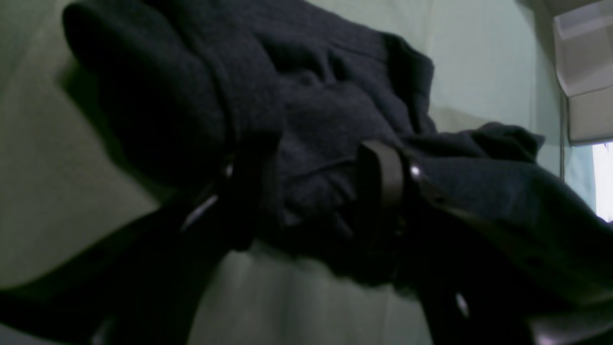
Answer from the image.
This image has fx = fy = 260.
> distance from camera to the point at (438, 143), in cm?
18.6 centimetres
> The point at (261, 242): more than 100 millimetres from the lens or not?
yep
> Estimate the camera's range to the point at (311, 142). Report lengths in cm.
12.9 centimetres
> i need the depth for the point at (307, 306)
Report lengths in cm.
15.8 centimetres
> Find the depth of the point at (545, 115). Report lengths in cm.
40.4 centimetres
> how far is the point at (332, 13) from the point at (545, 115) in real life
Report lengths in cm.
41.5 centimetres
